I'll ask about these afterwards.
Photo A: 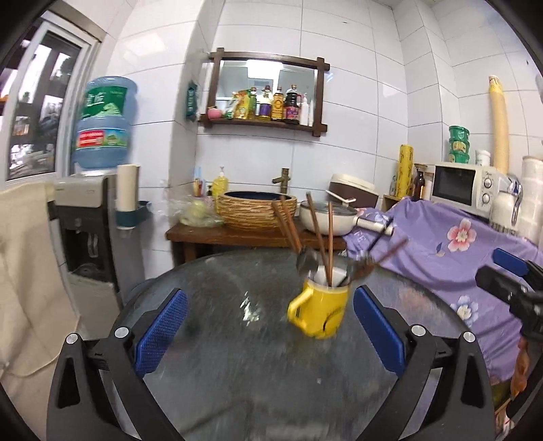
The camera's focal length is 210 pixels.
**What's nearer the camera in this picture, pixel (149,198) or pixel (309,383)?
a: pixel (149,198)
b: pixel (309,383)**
b

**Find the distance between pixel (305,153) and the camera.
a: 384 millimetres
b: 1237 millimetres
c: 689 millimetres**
b

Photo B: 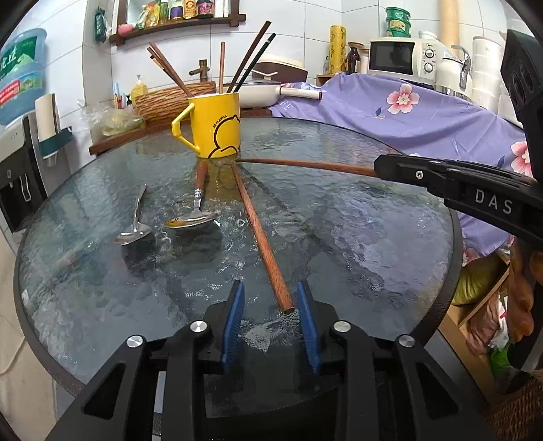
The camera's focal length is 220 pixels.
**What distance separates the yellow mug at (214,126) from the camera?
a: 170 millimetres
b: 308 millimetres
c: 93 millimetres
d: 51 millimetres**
b

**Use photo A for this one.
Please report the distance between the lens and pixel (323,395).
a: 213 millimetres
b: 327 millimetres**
a

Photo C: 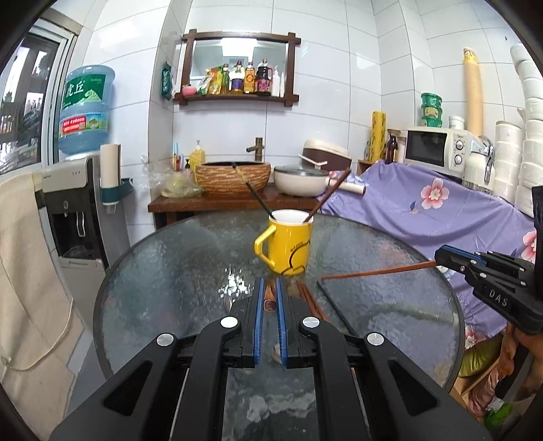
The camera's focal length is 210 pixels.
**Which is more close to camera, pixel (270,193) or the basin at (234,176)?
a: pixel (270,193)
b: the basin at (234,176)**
b

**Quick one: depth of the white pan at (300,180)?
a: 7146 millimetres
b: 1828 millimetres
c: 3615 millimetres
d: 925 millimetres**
d

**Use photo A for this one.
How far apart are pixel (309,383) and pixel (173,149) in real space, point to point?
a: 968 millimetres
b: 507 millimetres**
a

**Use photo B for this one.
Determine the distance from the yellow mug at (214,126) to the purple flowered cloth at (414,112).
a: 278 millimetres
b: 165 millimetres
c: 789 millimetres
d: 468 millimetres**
c

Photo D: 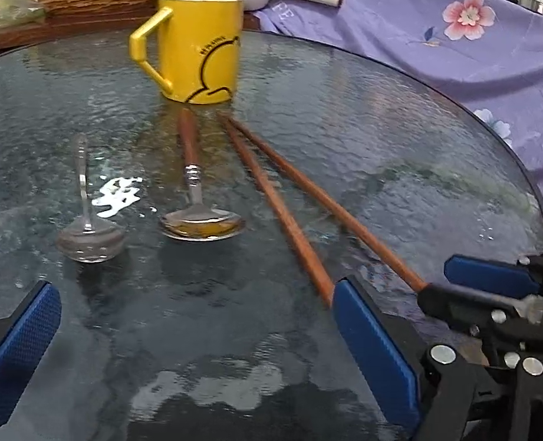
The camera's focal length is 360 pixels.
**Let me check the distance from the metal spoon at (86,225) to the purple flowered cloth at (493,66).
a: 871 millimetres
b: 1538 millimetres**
a

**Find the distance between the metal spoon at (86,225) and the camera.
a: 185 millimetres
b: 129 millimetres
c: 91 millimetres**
a

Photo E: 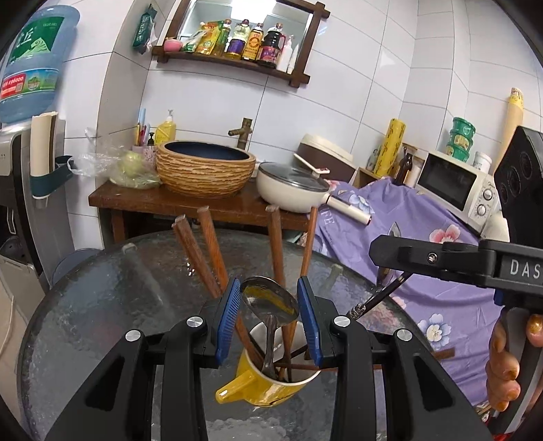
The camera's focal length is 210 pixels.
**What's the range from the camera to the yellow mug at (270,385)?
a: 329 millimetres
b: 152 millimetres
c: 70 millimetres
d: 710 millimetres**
b

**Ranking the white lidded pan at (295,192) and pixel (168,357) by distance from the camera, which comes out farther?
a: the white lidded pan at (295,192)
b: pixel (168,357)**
a

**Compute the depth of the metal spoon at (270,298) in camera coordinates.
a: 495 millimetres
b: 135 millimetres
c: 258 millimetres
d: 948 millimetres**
b

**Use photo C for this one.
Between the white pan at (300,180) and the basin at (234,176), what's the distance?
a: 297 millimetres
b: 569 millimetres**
a

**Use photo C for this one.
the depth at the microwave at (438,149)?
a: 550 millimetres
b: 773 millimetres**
b

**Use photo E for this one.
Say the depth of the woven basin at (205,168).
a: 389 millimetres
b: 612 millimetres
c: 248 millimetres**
b

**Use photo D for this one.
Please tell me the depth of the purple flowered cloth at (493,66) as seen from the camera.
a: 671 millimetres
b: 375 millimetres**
a

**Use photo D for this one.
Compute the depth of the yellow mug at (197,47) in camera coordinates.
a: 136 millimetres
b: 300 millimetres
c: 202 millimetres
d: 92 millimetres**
b

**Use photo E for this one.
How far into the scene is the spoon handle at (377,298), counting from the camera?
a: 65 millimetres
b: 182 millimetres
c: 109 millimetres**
b

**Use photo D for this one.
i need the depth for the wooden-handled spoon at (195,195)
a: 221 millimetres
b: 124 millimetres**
a

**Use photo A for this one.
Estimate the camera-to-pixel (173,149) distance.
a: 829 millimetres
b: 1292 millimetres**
a

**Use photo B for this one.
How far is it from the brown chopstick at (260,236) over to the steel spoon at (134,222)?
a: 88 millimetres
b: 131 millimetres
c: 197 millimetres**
b

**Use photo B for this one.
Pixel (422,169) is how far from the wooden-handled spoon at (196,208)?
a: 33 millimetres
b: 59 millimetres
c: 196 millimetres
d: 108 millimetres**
c

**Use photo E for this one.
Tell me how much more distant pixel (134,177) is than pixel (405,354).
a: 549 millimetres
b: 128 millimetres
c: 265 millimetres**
a

